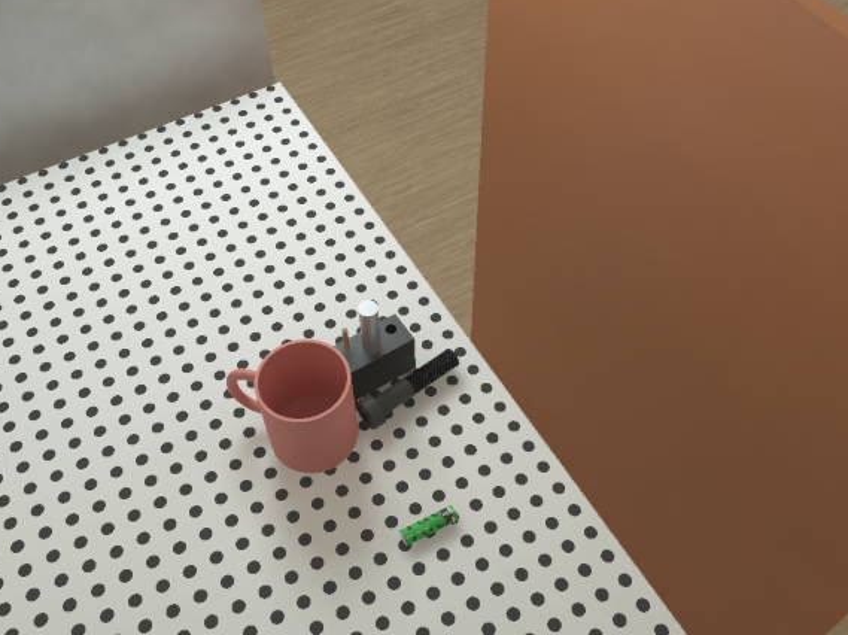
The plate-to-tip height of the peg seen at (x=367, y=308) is 0.06 m.
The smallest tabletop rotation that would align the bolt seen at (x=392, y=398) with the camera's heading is 53°.
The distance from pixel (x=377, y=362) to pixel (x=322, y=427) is 0.10 m.
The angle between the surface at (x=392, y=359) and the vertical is 1°.
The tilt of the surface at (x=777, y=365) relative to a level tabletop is 90°.
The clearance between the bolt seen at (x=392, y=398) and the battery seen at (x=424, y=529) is 0.10 m.
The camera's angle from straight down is 35°.
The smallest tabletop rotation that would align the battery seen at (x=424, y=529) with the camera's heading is 64°.
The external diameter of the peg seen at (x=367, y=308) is 0.02 m.
